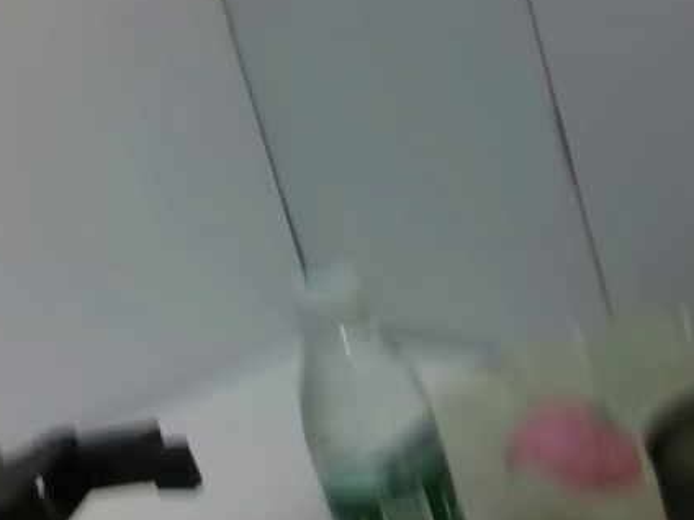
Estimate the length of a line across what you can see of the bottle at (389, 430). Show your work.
Physical size ~ 5.8 cm
Opposite edges: (309, 454), (435, 417)
Size in pixels = sqrt((435 - 309)**2 + (454 - 417)**2) = 131 px
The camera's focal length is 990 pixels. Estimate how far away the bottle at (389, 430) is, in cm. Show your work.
Depth = focal length * physical size / size in pixels = 990 * 5.8 / 131 = 43.8 cm
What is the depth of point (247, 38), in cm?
93.2
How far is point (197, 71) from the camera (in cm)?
94.5
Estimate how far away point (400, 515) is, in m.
0.424
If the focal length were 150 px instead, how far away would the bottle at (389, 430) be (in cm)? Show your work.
Depth = focal length * physical size / size in pixels = 150 * 5.8 / 131 = 6.6 cm
